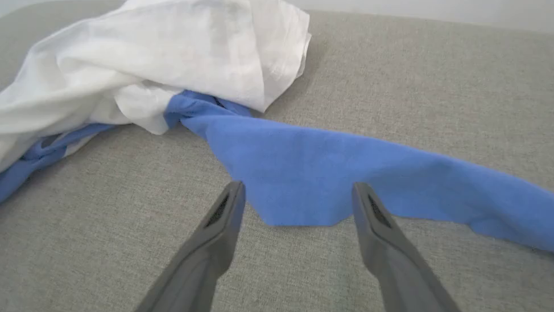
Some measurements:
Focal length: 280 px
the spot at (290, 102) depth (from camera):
0.247 meters
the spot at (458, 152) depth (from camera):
0.198 meters
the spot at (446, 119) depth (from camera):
0.219 meters
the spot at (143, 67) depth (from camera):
0.204 meters
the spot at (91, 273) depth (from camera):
0.185 meters
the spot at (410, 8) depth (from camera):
0.451 meters
